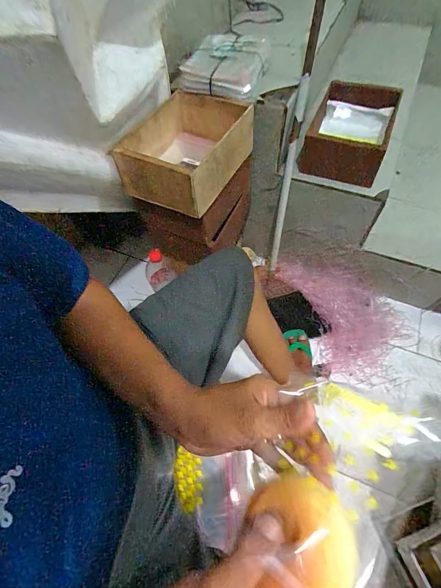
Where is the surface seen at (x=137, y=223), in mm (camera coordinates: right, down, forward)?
(-205, -175, 746)

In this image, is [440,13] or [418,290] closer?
[418,290]

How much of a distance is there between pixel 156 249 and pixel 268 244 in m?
0.44

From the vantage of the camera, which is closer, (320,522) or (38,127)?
(320,522)

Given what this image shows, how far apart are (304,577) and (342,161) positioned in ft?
2.55

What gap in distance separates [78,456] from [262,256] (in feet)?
2.92

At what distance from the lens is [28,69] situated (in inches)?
15.52

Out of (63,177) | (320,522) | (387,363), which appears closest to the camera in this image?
(320,522)

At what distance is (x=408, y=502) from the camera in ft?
2.41

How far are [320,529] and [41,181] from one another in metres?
0.60

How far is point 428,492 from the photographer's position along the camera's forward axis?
72.2 cm

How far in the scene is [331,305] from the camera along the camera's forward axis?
96.3 cm

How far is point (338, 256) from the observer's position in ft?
3.14

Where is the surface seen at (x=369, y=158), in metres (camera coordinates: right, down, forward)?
(0.351, -0.317, 0.709)

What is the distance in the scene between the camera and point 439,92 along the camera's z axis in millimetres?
1324

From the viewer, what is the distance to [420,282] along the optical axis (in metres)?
0.96

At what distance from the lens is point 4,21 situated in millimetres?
359

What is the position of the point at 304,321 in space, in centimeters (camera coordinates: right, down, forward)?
(27.2, 8.8, 98.3)

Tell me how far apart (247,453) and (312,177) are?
0.66 meters

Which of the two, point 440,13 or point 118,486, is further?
point 440,13

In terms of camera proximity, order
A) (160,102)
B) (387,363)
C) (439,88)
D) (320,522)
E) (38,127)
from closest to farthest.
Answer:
(320,522)
(38,127)
(160,102)
(387,363)
(439,88)

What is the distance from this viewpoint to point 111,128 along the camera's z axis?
1.904ft

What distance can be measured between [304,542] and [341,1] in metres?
1.33
